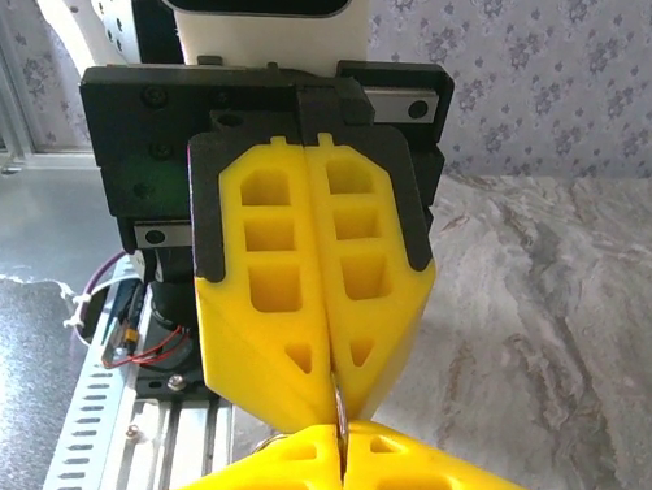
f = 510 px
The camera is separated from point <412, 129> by 15.8 centimetres.
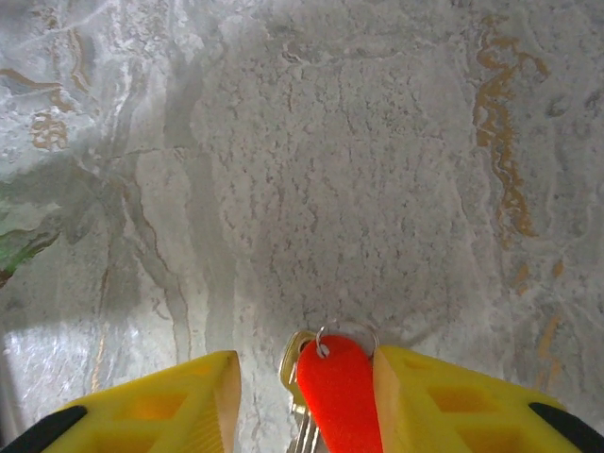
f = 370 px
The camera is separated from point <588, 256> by 9.9 centimetres.
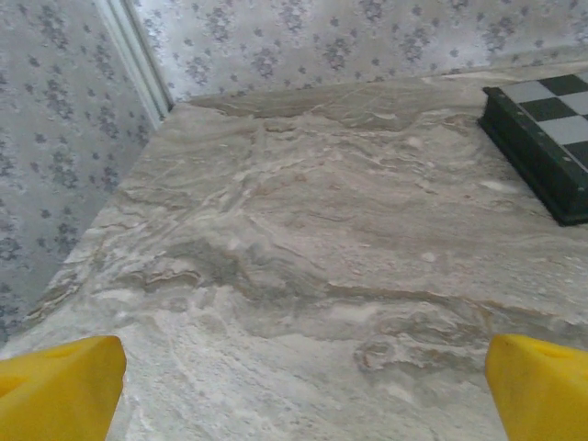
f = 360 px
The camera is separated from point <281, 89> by 60.9 centimetres.
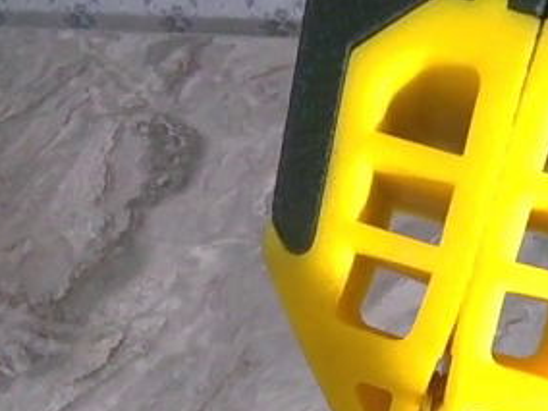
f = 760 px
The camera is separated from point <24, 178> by 59.4 centimetres.
